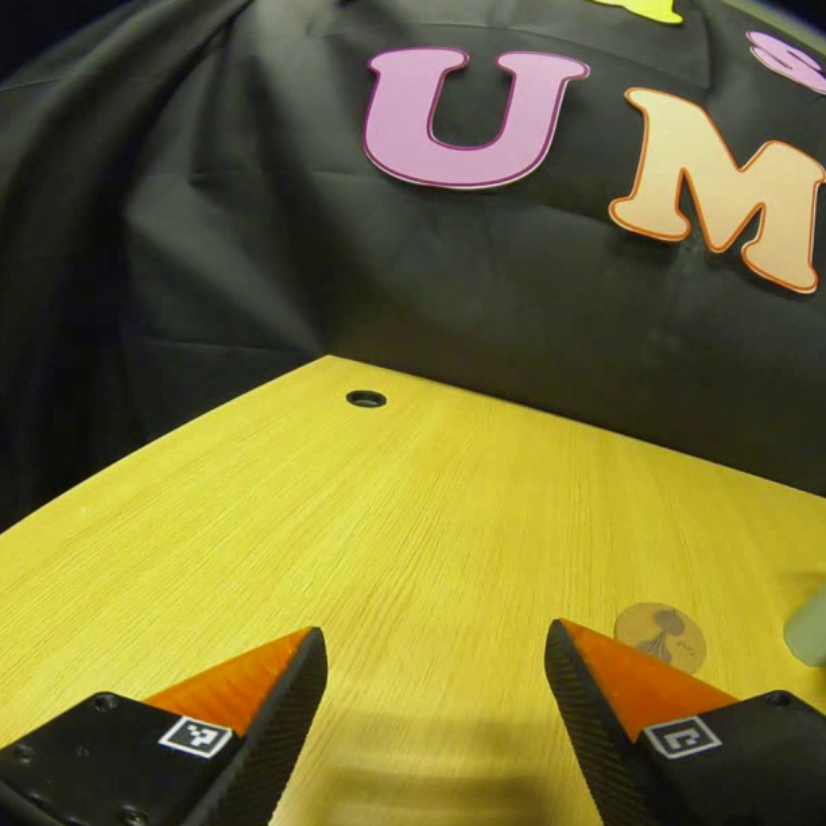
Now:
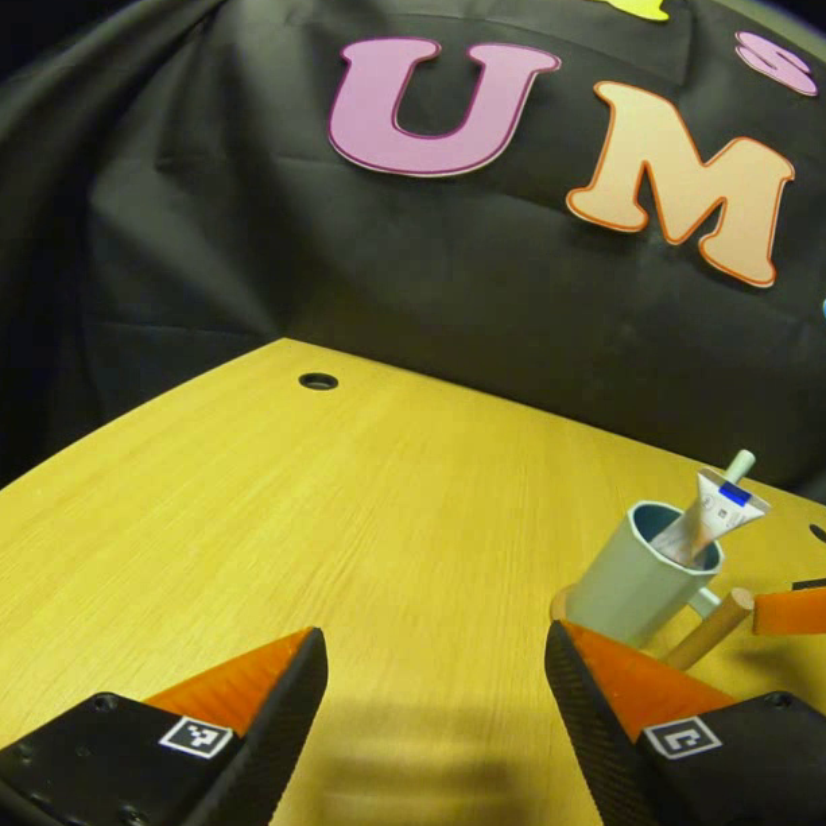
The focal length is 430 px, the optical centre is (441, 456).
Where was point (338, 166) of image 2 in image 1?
[377, 179]
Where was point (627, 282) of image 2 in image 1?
[670, 291]
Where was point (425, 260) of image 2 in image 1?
[469, 274]
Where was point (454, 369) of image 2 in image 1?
[502, 385]
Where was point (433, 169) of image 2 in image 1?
[473, 180]
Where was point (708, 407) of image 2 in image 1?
[754, 418]
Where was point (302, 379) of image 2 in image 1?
[349, 397]
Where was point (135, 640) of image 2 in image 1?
[182, 664]
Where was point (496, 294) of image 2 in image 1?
[542, 307]
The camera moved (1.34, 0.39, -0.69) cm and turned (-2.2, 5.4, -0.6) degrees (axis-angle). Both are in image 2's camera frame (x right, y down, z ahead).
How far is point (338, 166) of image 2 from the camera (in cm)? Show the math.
Match in image 1: (377, 179)
Lens distortion: too large to triangulate
Depth ≈ 46.9 cm
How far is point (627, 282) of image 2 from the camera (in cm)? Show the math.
Match in image 1: (670, 291)
Lens distortion: too large to triangulate
Depth ≈ 52.4 cm
